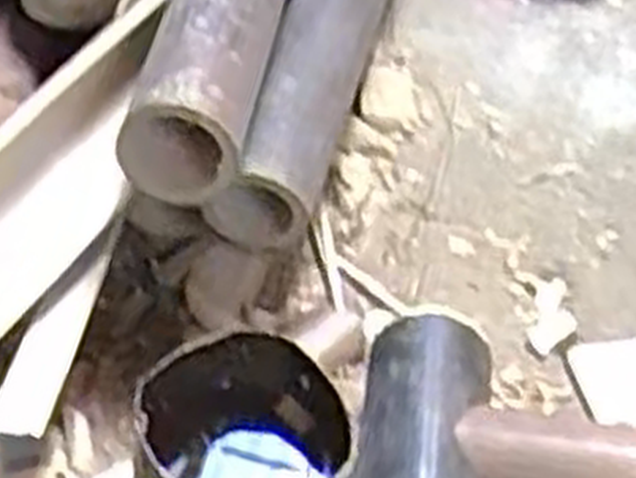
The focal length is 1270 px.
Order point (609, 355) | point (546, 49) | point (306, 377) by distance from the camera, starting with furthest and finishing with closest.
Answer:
point (546, 49), point (609, 355), point (306, 377)

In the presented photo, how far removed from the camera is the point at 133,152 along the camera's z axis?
66.5 centimetres

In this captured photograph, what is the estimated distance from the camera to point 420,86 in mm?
926

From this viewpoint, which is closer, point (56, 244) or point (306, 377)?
point (306, 377)

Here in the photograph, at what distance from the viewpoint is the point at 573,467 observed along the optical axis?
63.9 centimetres

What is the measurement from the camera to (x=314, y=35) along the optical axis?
31.70 inches

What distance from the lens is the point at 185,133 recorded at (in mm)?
650

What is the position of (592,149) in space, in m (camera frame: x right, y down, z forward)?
(0.184, -0.061, 0.879)

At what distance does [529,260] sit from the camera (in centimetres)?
82.0

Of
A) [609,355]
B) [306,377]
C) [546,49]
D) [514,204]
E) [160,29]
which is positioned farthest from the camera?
[546,49]

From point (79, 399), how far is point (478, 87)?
1.248ft

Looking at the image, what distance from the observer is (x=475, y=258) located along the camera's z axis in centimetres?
82.5

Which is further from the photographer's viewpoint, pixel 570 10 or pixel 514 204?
pixel 570 10

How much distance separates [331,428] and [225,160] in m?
0.145

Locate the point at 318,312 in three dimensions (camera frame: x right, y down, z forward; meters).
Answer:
(0.000, 0.045, 0.782)

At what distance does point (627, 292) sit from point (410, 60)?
0.783 ft

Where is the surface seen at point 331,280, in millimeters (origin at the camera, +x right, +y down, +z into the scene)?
(8, 26, 794)

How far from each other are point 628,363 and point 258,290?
221 mm

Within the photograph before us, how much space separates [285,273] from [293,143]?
0.087 m

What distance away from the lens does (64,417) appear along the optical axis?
71.8 cm

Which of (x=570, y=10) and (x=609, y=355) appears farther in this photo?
(x=570, y=10)

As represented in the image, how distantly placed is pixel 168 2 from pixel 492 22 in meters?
0.342

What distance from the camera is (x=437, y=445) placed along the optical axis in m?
0.633
